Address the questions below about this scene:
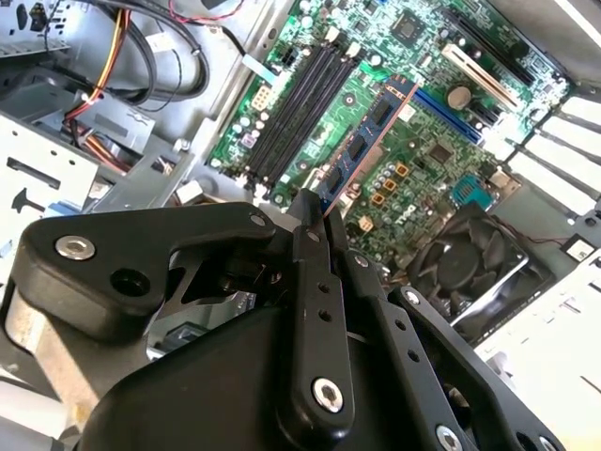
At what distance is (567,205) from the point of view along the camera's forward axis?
281mm

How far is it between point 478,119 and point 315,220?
0.276 m

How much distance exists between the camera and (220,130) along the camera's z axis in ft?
1.154

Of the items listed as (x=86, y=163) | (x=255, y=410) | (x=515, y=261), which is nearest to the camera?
(x=255, y=410)

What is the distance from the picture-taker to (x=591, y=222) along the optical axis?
25.6cm

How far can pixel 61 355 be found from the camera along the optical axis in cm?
6.3

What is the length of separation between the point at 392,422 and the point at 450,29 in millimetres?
324

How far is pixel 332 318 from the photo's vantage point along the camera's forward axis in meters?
0.082

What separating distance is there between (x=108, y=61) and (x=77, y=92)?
40 mm

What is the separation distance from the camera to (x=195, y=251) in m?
0.090

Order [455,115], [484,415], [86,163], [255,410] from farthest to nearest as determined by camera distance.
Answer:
[455,115], [86,163], [484,415], [255,410]

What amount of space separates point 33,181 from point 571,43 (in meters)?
0.367

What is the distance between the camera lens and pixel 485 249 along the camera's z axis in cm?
28.9

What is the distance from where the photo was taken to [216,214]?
3.98 inches

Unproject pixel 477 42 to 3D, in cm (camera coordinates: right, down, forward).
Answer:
(14.8, -15.2, 30.6)

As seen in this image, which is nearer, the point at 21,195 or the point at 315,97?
the point at 21,195

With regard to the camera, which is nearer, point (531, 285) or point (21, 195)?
point (21, 195)

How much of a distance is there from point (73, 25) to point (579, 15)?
35.6cm

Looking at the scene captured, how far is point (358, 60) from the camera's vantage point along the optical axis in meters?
0.309

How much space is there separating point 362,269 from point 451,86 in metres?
0.273

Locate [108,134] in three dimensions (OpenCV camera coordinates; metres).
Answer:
(-0.156, -0.074, 0.302)

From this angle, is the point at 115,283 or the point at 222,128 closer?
the point at 115,283

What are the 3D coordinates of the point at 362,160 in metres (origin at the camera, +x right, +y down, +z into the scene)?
(0.024, -0.024, 0.139)
